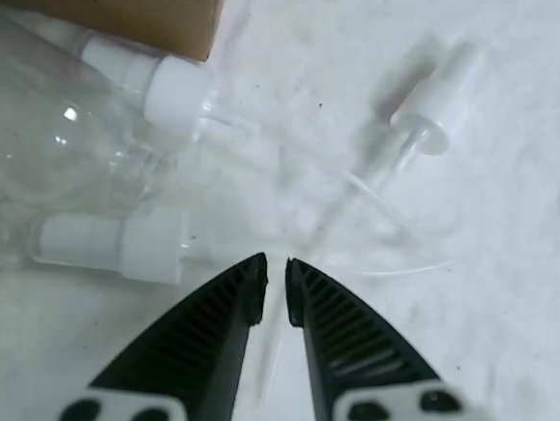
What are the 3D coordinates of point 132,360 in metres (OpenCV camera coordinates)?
(-0.030, 0.030, 0.089)

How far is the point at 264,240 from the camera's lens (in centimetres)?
15.3

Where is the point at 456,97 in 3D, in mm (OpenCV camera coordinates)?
(60, -39, 147)

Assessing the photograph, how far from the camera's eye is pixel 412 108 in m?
0.147

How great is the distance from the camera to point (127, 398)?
0.078 meters

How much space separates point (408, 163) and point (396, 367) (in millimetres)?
92

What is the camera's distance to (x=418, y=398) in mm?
77

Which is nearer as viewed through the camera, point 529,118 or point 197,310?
point 197,310

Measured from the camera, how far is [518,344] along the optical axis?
160 millimetres

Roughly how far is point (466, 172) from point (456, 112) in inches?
1.32

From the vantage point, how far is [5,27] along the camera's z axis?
13.5 centimetres

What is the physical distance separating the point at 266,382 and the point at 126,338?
4.7 centimetres

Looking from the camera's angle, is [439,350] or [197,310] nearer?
[197,310]

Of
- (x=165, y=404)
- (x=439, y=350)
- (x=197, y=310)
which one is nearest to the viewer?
(x=165, y=404)

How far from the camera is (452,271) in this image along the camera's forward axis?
16.2 cm

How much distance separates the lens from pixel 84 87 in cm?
13.3

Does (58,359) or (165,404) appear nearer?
(165,404)

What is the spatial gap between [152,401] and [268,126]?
10.5cm

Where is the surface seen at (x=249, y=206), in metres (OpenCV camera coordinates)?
(-0.011, -0.001, 0.154)

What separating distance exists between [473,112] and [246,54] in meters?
0.093

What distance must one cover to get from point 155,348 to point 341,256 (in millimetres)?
79

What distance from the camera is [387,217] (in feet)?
0.532

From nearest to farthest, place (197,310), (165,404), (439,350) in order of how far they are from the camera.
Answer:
(165,404)
(197,310)
(439,350)
